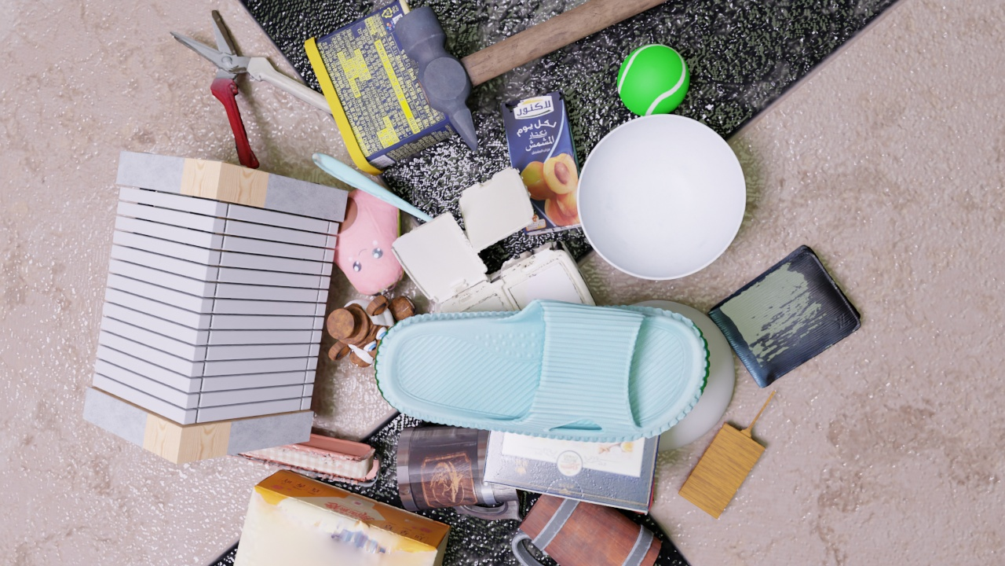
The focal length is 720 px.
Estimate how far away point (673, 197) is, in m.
0.625
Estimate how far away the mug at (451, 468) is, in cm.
70.2
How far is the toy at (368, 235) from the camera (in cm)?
71.7
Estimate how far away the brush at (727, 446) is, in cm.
68.3
